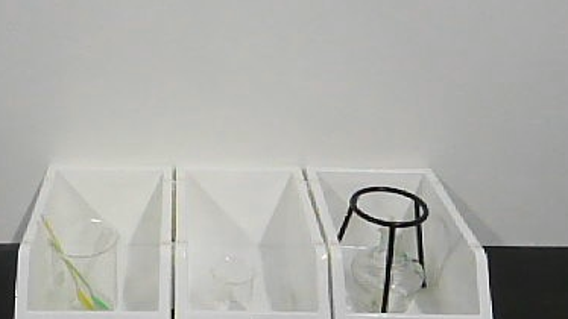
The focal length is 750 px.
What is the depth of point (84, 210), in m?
0.934
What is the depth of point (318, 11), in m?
0.842
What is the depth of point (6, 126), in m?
0.900
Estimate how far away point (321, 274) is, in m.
0.750
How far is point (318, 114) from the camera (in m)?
0.888
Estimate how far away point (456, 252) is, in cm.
80.1
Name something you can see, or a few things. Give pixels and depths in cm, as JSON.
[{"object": "clear glass flask", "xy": [368, 286], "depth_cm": 84.4}, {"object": "black wire tripod stand", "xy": [383, 187], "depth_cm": 91.1}, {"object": "small clear glass beaker", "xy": [231, 284], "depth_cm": 87.3}]
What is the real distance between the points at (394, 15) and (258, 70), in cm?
16.3
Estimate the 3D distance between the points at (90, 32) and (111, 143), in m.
0.140
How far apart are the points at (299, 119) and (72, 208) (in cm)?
30.1
